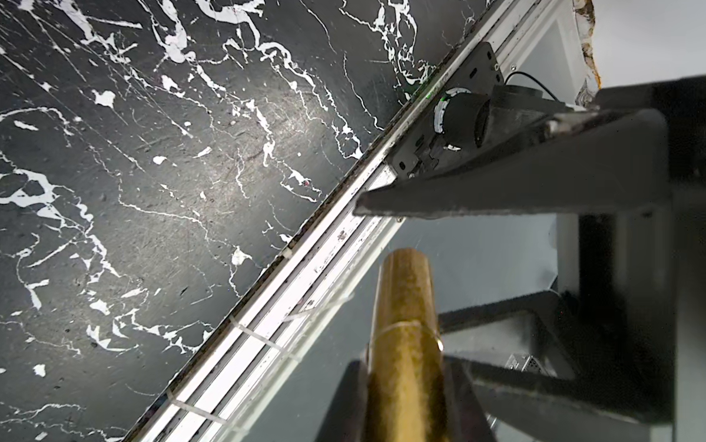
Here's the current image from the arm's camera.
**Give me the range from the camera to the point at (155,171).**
316 mm

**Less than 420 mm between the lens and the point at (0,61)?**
yes

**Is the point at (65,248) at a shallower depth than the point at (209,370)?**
yes

